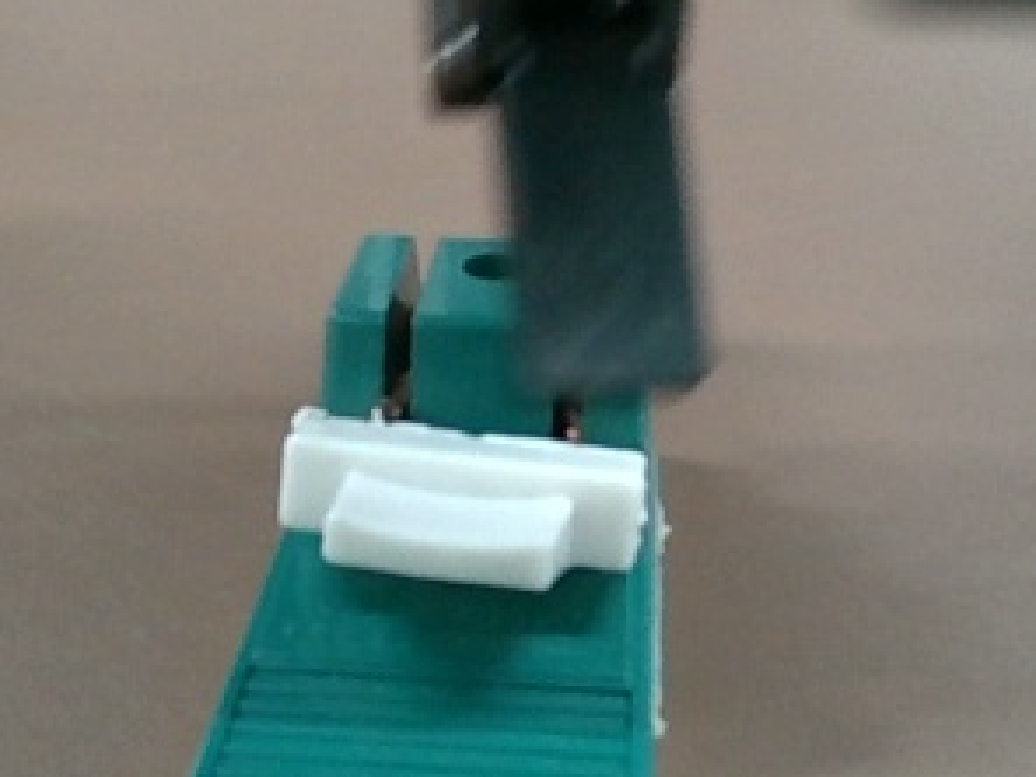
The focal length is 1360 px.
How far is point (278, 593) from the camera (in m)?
0.15
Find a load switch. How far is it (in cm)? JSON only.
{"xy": [432, 740], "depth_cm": 12.8}
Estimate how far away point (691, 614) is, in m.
0.19
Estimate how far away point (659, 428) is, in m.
0.24
